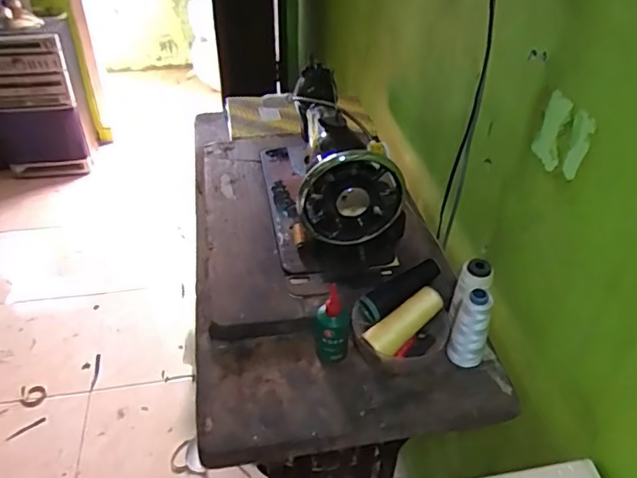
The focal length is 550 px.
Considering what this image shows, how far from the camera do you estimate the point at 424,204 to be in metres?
1.068

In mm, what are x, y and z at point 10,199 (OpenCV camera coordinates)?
(-1163, -150, 2098)

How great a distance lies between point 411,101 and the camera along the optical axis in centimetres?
101.1

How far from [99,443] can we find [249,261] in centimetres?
87.9

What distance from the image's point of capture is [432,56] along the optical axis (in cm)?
90.6

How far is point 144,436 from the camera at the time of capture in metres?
1.401

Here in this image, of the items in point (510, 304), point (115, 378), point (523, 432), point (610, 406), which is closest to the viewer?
point (610, 406)

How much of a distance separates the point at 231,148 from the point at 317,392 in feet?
1.859

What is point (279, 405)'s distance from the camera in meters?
0.665

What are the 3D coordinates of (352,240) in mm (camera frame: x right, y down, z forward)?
(46, 2, 744)

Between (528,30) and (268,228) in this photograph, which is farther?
(268,228)

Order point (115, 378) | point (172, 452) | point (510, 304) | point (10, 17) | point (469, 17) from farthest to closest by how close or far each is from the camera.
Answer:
point (10, 17) → point (115, 378) → point (172, 452) → point (469, 17) → point (510, 304)

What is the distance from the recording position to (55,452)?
138.3 centimetres

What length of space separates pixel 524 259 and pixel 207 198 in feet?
1.738

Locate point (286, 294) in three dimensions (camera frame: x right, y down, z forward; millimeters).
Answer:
(-46, 78, 782)

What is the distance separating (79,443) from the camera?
1396 mm

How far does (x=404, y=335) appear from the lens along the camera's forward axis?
0.684 metres

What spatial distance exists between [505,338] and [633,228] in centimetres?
30.0

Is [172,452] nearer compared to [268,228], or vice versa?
[268,228]

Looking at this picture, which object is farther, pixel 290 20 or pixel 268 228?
pixel 290 20

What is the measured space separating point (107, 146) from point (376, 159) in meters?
2.119

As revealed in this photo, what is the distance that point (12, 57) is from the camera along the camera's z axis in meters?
2.003

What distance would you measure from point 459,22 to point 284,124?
459 millimetres
